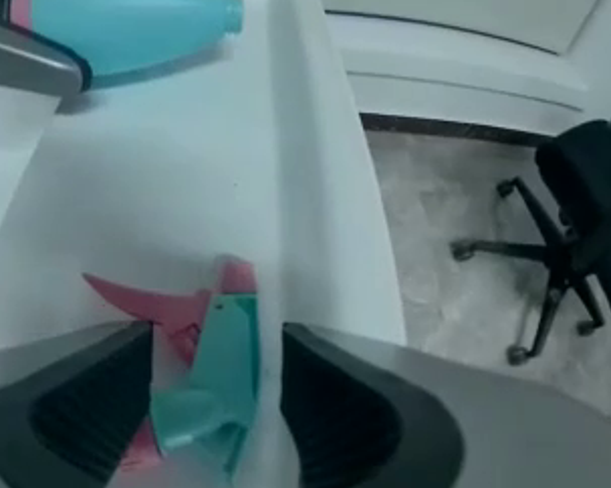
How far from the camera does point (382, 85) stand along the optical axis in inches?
39.43

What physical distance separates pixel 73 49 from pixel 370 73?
101.4 cm

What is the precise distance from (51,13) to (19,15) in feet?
0.07

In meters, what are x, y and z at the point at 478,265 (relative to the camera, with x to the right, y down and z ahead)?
(0.642, 0.093, 1.142)

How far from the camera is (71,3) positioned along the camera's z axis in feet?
0.33

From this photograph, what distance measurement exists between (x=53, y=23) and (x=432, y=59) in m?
1.09

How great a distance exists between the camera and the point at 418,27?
93.8cm

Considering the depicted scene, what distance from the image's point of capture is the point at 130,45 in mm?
132

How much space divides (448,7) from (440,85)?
286 millimetres

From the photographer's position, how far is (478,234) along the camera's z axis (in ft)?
3.85

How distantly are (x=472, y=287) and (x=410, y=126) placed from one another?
652 millimetres

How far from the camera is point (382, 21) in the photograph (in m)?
0.92

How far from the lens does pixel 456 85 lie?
3.311 ft

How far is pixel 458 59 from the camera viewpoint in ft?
3.02

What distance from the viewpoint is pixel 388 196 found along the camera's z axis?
115.0 cm

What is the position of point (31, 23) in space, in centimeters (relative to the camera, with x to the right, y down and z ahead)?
(-14.8, -12.2, 9.5)

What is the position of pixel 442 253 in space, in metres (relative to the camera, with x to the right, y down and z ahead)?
(0.493, 0.042, 1.129)
